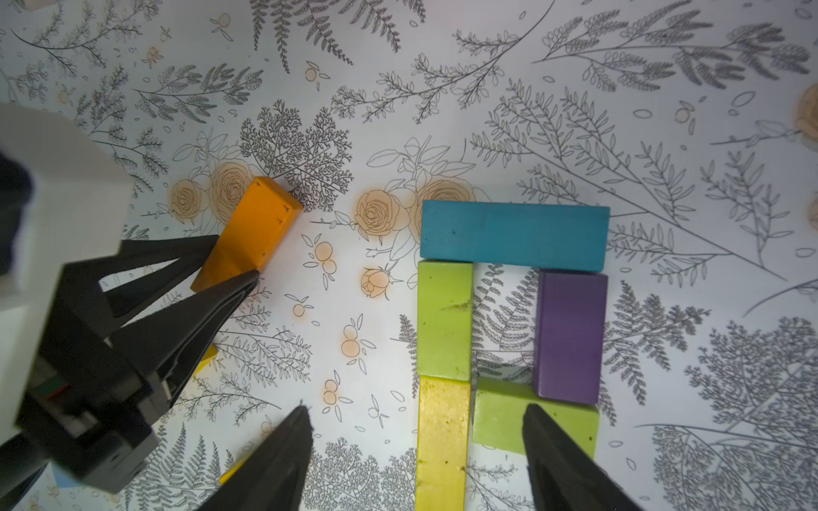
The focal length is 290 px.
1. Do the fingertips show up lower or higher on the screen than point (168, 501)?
higher
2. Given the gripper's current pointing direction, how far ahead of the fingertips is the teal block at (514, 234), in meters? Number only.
0.071
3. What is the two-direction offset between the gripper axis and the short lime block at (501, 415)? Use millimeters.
46 to the right; 49 down
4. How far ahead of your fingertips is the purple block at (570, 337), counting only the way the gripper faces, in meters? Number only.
0.048
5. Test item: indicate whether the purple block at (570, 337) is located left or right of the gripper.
right
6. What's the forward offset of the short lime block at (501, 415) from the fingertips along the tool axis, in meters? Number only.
0.039
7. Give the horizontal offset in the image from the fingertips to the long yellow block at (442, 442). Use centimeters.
1.6 to the right
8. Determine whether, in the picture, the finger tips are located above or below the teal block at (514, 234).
below
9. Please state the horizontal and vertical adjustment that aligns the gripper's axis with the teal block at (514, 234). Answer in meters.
0.050 to the right; 0.033 up
